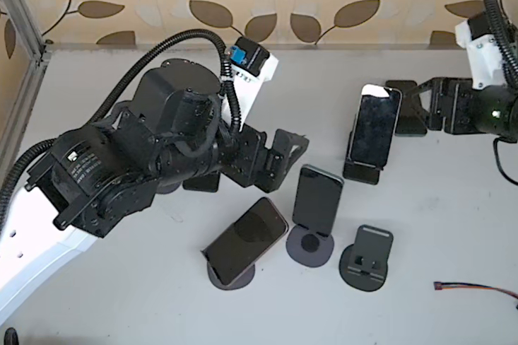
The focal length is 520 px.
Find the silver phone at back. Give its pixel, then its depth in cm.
(371, 144), 95.4 cm
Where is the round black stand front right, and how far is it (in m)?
(356, 266), 0.845 m
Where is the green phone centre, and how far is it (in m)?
(320, 191), 0.797 m
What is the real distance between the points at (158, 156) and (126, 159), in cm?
2.7
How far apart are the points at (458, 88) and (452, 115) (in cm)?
3.2
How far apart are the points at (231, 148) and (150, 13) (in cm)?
71.5
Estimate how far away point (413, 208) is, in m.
0.971
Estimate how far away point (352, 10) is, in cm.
118.3
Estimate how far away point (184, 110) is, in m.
0.449
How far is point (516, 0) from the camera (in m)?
1.161
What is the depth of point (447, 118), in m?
0.615
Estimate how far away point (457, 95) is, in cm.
60.9
